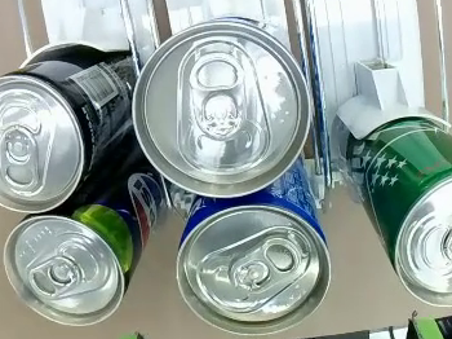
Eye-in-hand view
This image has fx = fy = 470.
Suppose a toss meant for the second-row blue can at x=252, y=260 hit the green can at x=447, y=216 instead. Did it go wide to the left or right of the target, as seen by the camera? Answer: Right.
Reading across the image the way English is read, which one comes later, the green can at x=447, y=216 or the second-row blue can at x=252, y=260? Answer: The green can.
